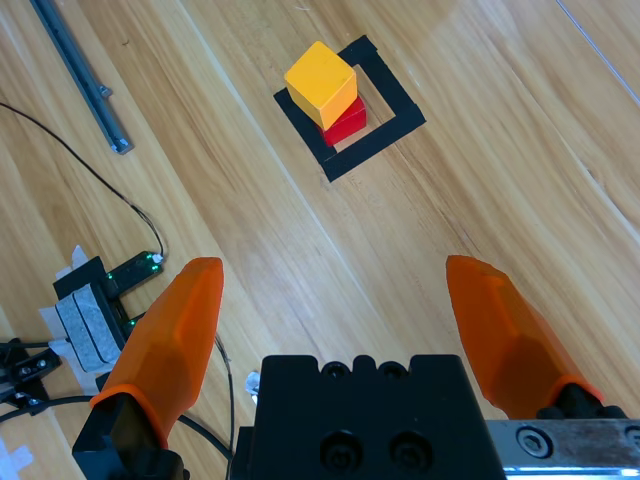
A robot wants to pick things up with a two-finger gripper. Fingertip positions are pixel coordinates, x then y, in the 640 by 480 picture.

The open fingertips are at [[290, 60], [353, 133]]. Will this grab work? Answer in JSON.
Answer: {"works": true}

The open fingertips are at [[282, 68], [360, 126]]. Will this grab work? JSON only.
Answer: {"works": true}

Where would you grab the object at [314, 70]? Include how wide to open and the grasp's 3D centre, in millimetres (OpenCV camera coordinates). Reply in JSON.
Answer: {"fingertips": [[312, 138], [337, 50]], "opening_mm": 75, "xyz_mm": [4, -123, 313]}

